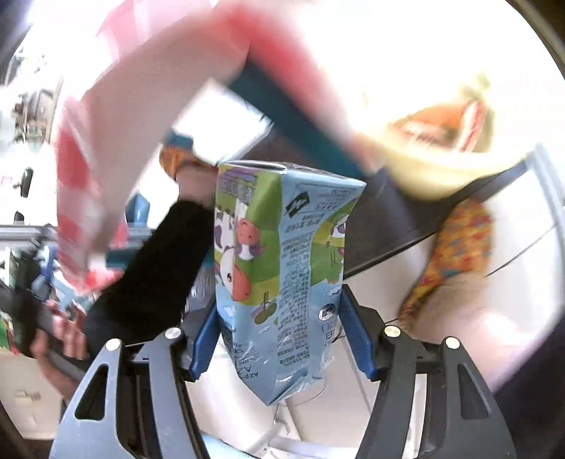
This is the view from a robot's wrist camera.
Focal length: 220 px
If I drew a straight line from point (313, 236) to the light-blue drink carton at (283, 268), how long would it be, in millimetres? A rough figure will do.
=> 18 mm
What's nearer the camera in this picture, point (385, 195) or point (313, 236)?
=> point (313, 236)
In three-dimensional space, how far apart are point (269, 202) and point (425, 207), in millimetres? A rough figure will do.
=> 344 mm
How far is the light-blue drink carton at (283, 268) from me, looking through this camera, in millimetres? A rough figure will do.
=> 83 mm
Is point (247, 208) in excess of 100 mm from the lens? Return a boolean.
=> false
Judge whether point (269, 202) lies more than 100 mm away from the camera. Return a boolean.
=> false
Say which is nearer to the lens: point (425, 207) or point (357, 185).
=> point (357, 185)
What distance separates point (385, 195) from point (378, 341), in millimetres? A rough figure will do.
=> 326 mm
